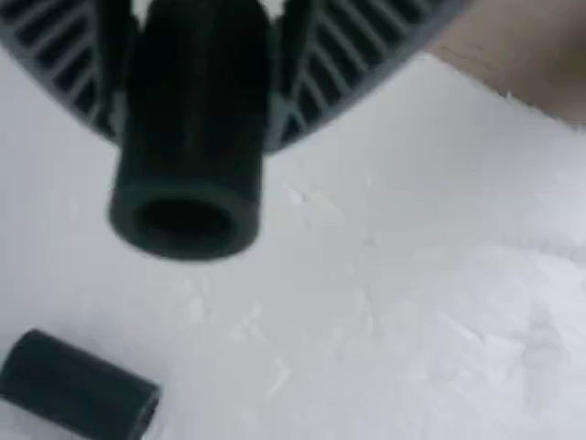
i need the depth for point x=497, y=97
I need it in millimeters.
218
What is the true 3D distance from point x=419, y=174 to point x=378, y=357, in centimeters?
10.3
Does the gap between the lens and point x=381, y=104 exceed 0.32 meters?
nope
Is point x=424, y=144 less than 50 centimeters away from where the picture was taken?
yep
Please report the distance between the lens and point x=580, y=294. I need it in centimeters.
22.9
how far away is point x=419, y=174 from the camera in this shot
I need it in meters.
0.222
